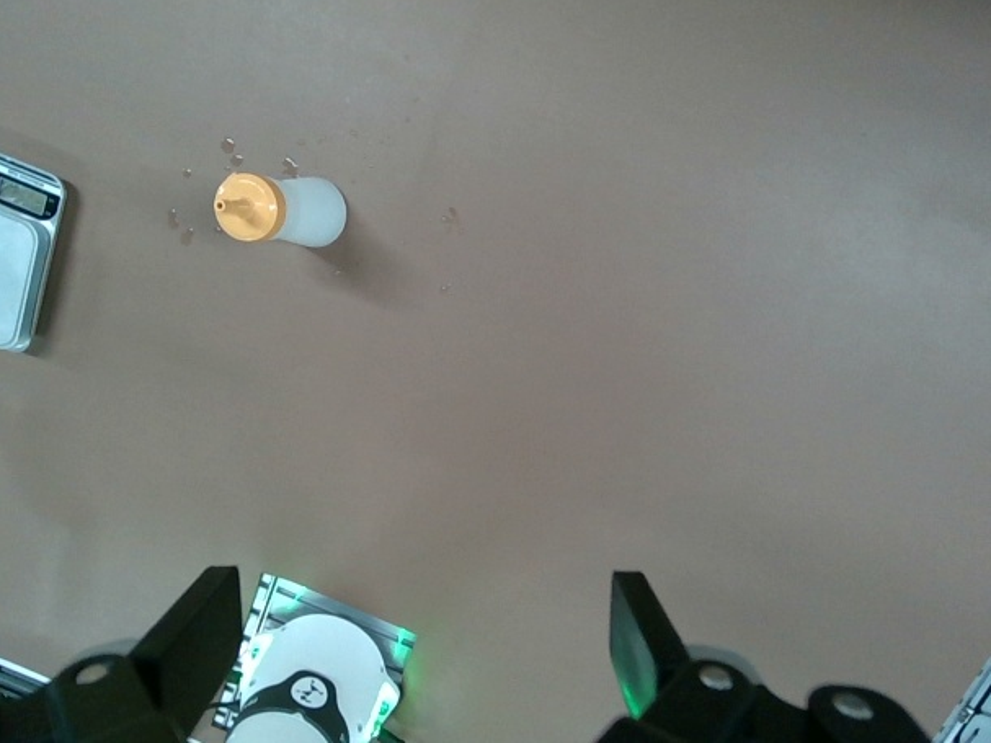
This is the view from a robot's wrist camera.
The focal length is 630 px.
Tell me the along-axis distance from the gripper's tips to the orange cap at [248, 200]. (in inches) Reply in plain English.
The along-axis distance from the fingertips to the orange cap at [248, 200] works out to 14 in.
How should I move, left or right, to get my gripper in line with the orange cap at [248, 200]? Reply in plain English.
The orange cap at [248, 200] is positioned to the gripper's left.
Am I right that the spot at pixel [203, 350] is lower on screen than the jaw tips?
No.
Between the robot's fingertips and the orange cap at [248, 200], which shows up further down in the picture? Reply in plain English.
In the picture, the robot's fingertips appear further down.
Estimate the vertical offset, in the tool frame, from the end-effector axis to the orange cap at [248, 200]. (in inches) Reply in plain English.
In the gripper frame, the vertical correction needed to align with the orange cap at [248, 200] is 6 in up.
